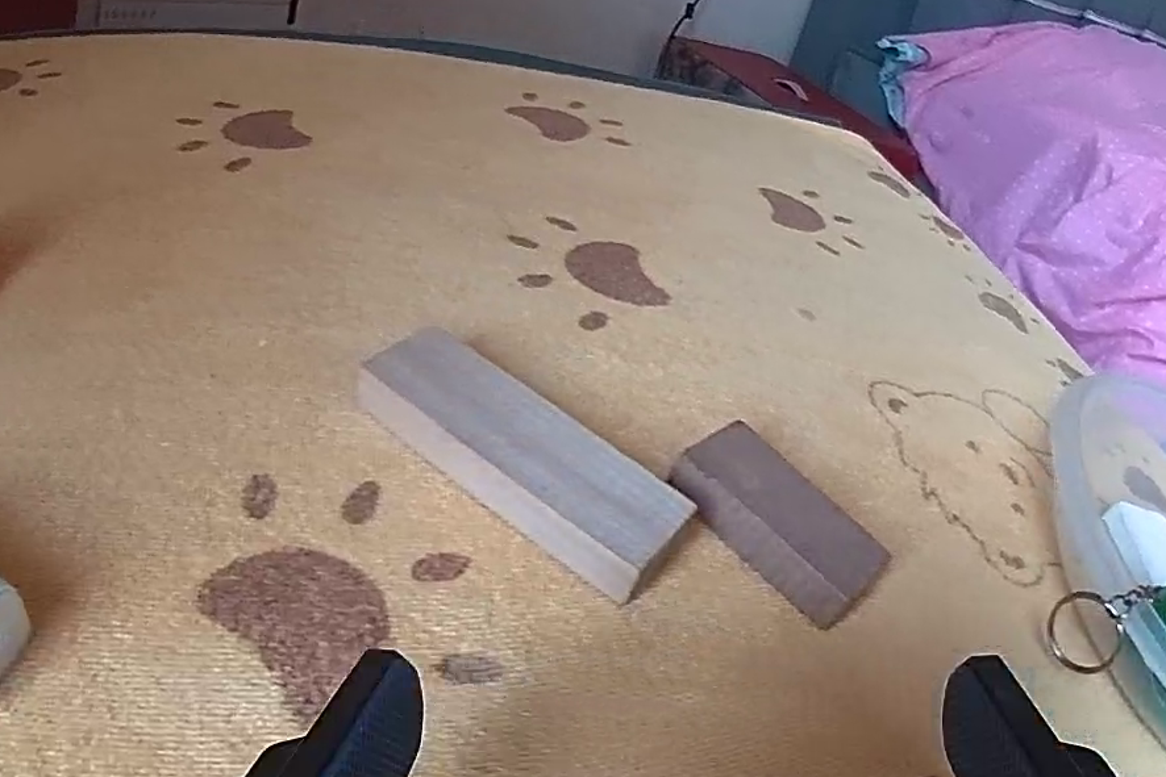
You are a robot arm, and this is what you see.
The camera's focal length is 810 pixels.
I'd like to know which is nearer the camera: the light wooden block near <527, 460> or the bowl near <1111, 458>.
The light wooden block.
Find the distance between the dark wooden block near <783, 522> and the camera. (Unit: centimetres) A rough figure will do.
The depth is 21 cm.
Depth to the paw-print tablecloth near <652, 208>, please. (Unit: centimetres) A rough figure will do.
Its depth is about 35 cm.
